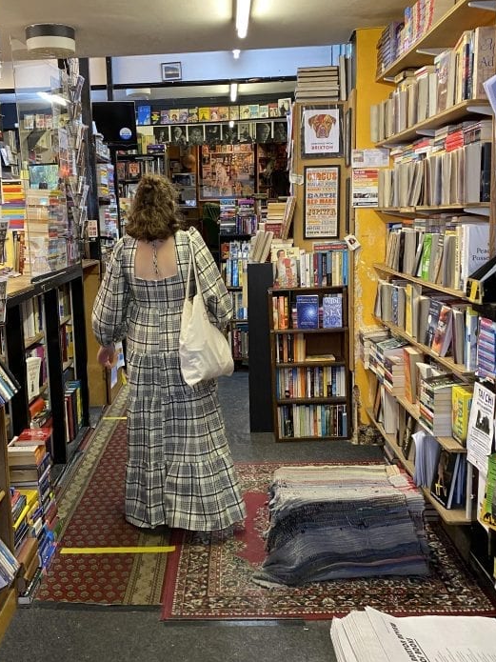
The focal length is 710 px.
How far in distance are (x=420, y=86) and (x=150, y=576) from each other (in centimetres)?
279

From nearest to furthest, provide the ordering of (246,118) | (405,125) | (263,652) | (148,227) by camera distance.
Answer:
1. (263,652)
2. (148,227)
3. (405,125)
4. (246,118)

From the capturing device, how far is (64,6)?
4.29 meters

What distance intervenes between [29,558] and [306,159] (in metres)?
3.53

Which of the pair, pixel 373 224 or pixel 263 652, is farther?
pixel 373 224

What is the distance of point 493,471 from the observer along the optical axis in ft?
9.07

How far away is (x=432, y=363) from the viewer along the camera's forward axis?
12.3ft

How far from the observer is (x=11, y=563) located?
2.70 m

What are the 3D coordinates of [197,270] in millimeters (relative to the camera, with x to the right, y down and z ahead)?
(-241, -289, 3348)

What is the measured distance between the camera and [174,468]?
11.3 ft

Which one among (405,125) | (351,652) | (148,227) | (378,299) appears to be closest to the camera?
(351,652)

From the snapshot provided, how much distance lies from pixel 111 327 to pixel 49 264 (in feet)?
3.44

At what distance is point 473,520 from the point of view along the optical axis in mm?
3112

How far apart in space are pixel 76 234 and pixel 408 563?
316cm

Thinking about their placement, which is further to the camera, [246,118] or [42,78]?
[246,118]

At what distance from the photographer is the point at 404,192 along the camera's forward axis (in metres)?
4.14

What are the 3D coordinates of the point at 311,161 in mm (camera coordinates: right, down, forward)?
(470, -1261, 5322)

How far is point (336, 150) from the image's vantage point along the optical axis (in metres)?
5.29

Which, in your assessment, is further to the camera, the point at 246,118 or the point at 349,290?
the point at 246,118

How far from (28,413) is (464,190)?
8.04 feet

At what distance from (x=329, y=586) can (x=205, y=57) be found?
7.53 m

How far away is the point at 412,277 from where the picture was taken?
12.8 feet

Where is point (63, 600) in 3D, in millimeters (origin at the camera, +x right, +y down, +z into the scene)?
(-789, 1151, 2950)
